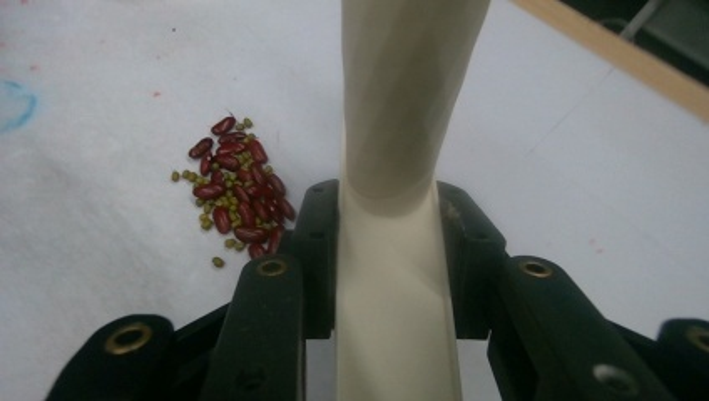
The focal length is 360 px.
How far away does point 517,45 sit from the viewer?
12.04 inches

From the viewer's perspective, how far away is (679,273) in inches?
8.27

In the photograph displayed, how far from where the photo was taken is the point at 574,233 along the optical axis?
212 mm

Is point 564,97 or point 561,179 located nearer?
point 561,179

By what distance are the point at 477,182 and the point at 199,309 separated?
0.17 meters

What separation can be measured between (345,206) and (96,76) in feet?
0.69

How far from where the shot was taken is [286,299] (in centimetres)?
6.4

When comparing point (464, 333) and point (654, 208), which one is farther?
point (654, 208)

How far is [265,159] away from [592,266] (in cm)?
19.3

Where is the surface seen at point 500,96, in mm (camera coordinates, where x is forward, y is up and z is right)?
(268, 77, 109)

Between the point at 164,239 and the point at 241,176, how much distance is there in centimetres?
4.8

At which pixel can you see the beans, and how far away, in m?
(233, 189), 0.187 m

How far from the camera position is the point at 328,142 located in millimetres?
219

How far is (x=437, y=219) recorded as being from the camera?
3.70 inches

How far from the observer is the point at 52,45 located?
225mm

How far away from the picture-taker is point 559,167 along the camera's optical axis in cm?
23.8

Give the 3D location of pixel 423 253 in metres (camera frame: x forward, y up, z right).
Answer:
(0.087, -0.013, 0.017)

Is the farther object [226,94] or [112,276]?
[226,94]
